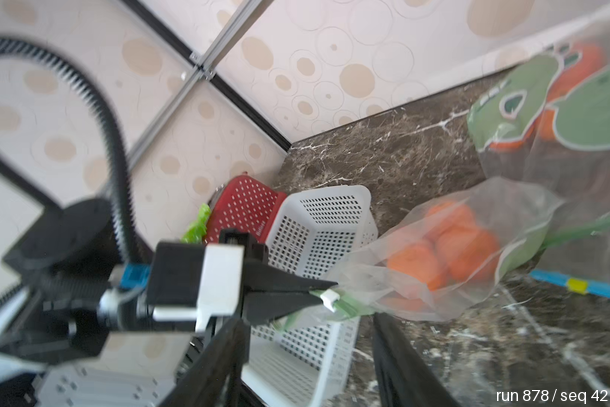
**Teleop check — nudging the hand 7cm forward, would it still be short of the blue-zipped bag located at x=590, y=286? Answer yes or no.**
yes

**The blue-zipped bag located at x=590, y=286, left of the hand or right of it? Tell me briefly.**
Right for the blue-zipped bag located at x=590, y=286.

